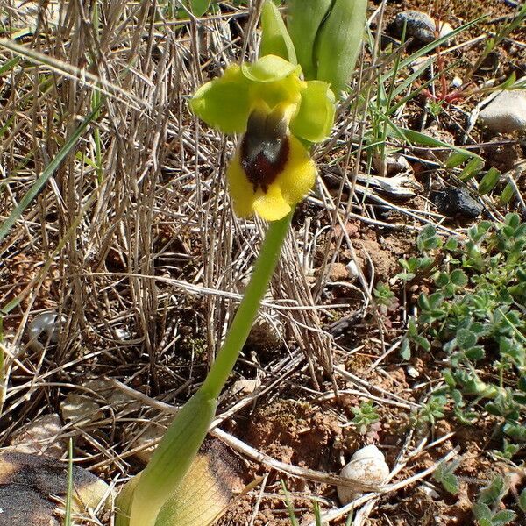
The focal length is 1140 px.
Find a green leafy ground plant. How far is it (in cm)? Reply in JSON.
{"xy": [475, 323], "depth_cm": 22.5}
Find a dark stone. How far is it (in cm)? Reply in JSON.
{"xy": [456, 202], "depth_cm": 26.3}
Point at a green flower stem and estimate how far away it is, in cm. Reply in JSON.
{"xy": [247, 307], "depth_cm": 17.3}
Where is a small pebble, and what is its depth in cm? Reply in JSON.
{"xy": [419, 26], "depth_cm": 29.3}
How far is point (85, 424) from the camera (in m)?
0.218
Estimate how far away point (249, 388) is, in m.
0.225
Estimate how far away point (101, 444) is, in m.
0.220
